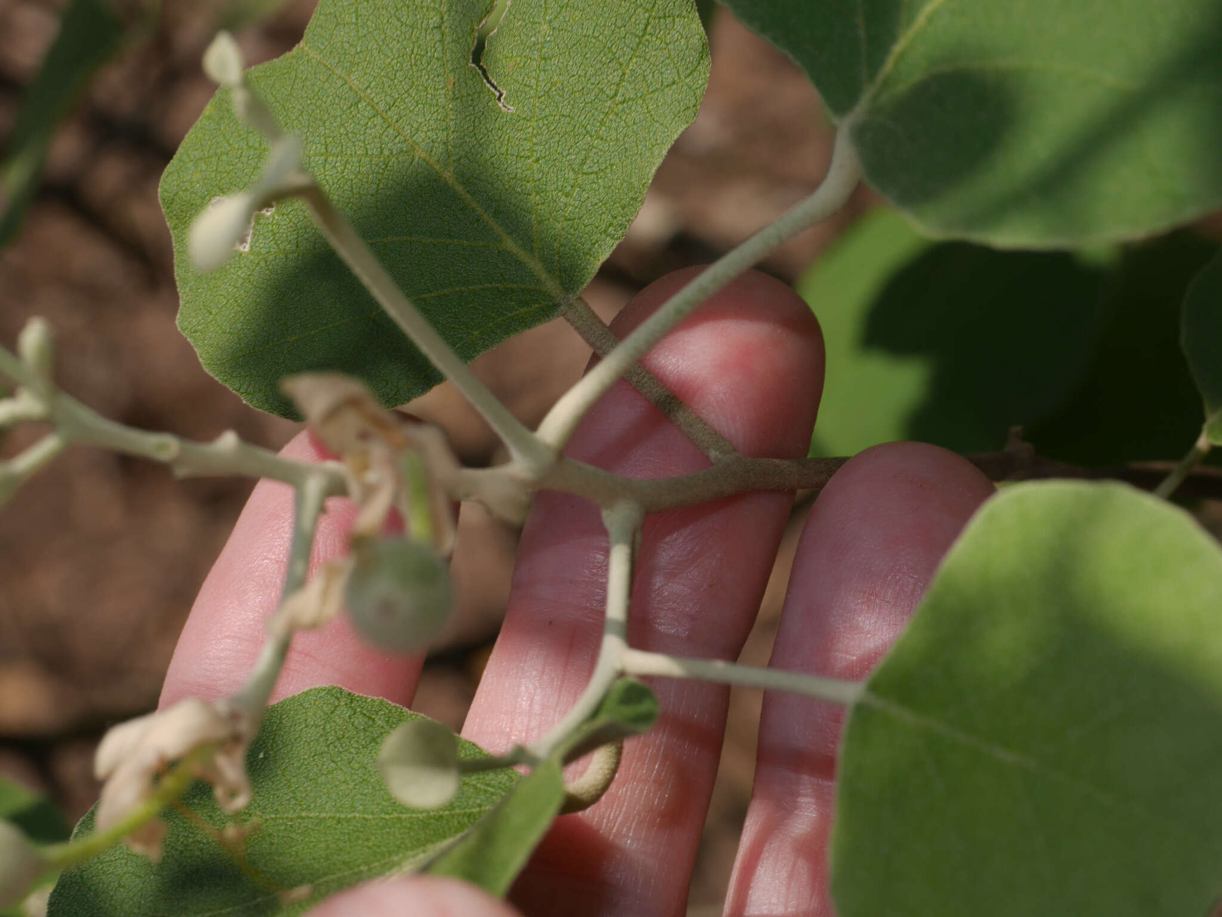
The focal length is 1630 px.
### Report the depth value at the dried flower remnant at (167,750). [inches]
4.1 in

### Measured from the camera, is the pale green stem at (703,291) farther than the small green fruit? True or false?
true

### What's the camera's distance to the spot at pixel (1125,223)? [inches]
4.5 in

### Guess how far the spot at pixel (972,560) is from the lens. [inches]
4.4 in

### Report the depth value at the spot at pixel (1129,91). [inches]
4.5 in

### Using depth, how far is the pale green stem at (703,291) from the dried flower remnant at (167,750)? [inches]
2.1 in

### Say the depth of the spot at pixel (1163,581). [inches]
4.3 in

### What's the as-the-crow-flies distance from the spot at pixel (1125,223) to the small green fruit at (398,593)? [inches]
2.2 in

